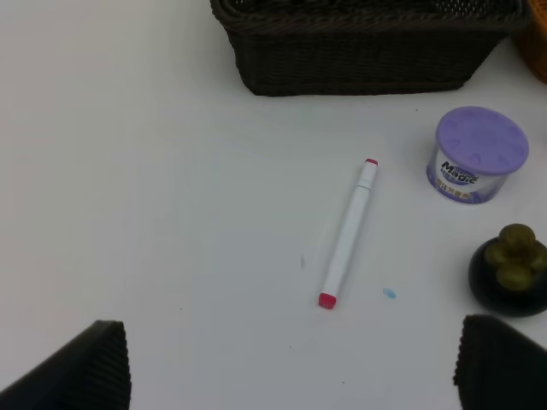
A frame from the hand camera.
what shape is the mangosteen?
It's roundish, with a lobed cap on top.
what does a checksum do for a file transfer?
It lets the receiver check whether the data got corrupted on the way.
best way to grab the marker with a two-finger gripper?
across its barrel, near the middle
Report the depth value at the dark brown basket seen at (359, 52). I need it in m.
0.602 meters.
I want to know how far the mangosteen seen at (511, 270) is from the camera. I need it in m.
0.473 meters.
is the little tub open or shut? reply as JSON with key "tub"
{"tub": "shut"}
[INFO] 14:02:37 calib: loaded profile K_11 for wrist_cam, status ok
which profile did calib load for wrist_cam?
It loaded profile K_11.
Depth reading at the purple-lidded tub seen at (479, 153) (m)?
0.534 meters.
